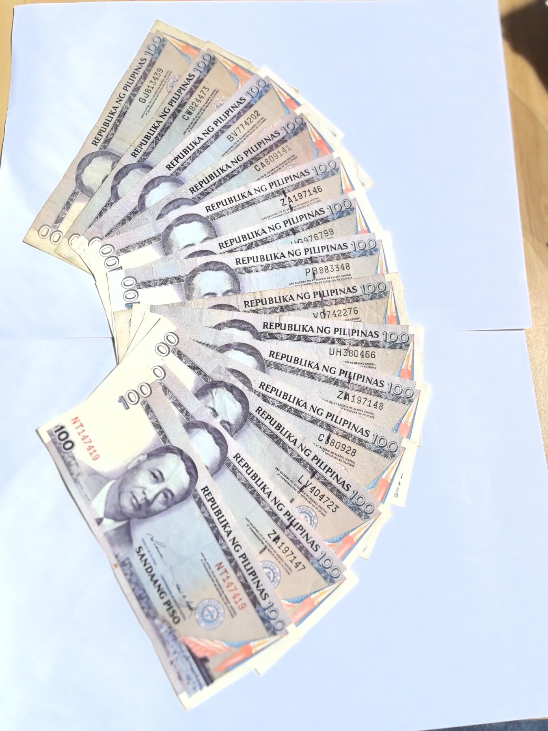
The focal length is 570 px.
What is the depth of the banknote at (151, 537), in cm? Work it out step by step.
Edges: (90, 400), (242, 676)
Actual span ≈ 16.2 cm
Apparent span = √((242 - 90)² + (676 - 400)²) = 315 px
Distance = focal length × actual span / apparent span = 570 × 16.2 / 315 = 29.3 cm
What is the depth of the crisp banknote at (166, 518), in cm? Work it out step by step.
Edges: (90, 400), (242, 676)
Actual span ≈ 16.2 cm
Apparent span = √((242 - 90)² + (676 - 400)²) = 315 px
Distance = focal length × actual span / apparent span = 570 × 16.2 / 315 = 29.3 cm
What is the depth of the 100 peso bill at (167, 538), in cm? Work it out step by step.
Edges: (95, 399), (242, 676)
Actual span ≈ 16.1 cm
Apparent span = √((242 - 95)² + (676 - 399)²) = 314 px
Distance = focal length × actual span / apparent span = 570 × 16.1 / 314 = 29.2 cm
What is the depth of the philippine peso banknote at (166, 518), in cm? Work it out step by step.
Edges: (90, 400), (242, 676)
Actual span ≈ 16.2 cm
Apparent span = √((242 - 90)² + (676 - 400)²) = 315 px
Distance = focal length × actual span / apparent span = 570 × 16.2 / 315 = 29.3 cm
